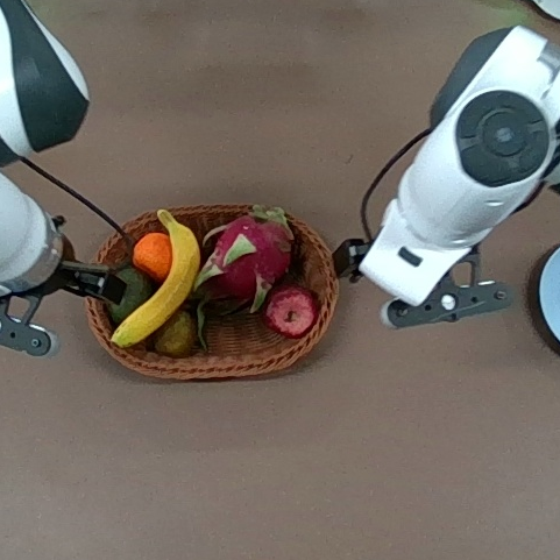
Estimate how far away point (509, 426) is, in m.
1.04
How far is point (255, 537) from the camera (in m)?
1.01
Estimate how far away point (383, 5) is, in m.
1.30
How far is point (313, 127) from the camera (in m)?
1.22
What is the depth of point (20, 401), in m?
1.07
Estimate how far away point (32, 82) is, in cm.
60.8
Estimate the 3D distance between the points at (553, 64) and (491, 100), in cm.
8.5
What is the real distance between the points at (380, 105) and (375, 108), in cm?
0.9
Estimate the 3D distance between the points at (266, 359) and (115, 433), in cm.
23.4
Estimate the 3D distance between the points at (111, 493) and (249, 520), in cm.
18.9
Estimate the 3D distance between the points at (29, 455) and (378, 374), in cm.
49.3
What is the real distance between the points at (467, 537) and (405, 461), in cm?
12.1
